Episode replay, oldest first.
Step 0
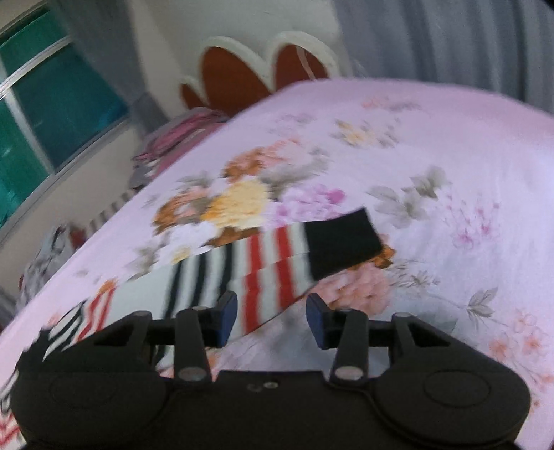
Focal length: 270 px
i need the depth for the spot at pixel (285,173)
About 16.5 inches
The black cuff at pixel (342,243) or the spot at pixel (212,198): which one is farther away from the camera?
The spot at pixel (212,198)
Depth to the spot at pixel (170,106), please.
About 71.7 inches
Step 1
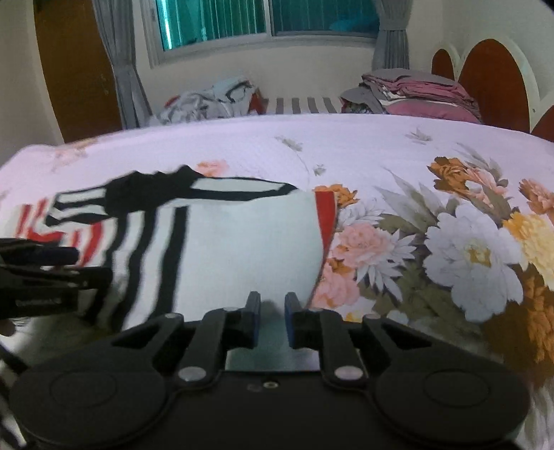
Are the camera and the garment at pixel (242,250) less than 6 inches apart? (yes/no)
No
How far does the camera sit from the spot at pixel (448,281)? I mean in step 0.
About 7.6 inches
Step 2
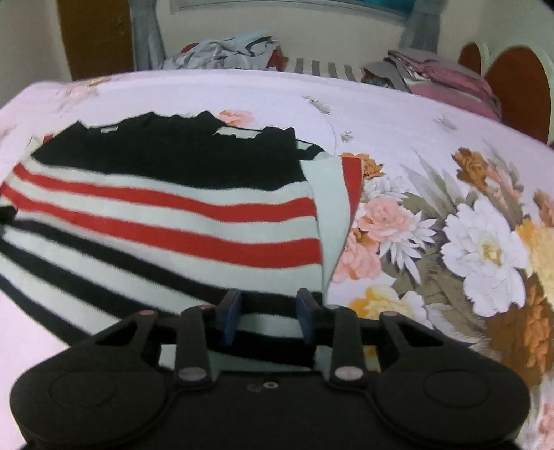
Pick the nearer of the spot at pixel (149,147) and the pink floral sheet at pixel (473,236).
The pink floral sheet at pixel (473,236)
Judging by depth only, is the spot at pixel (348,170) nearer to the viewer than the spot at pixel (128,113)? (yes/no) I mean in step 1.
Yes
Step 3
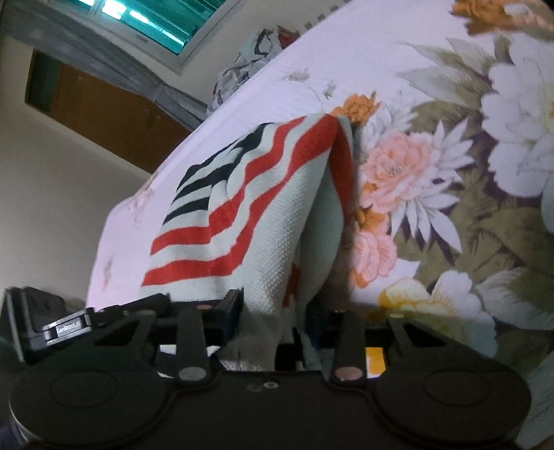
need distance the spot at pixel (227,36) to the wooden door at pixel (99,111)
About 54.4 inches
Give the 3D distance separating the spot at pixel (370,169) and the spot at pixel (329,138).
About 1.4 inches
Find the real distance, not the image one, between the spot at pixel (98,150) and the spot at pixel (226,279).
About 114.9 inches
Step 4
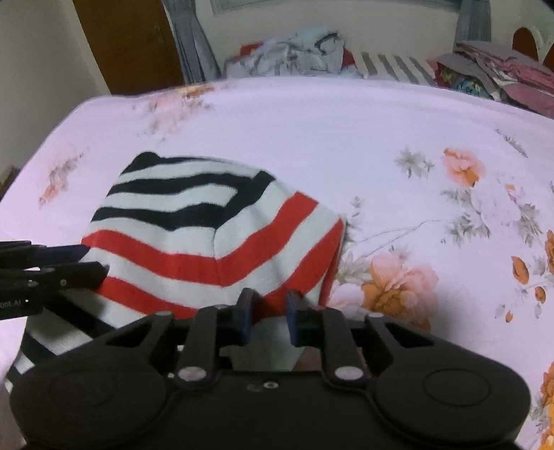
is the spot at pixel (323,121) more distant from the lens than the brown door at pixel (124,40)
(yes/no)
No
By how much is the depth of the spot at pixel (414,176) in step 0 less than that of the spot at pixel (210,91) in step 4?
4.9 inches
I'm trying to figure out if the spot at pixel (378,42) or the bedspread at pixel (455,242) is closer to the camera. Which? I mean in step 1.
The bedspread at pixel (455,242)
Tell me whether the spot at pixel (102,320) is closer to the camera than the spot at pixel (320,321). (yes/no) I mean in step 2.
No
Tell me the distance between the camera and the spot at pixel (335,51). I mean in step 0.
About 32.4 inches
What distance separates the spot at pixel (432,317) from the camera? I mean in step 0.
About 7.0 inches
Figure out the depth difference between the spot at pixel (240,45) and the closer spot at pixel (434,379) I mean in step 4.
About 56.9 inches
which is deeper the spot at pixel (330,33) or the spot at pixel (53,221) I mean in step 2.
The spot at pixel (330,33)
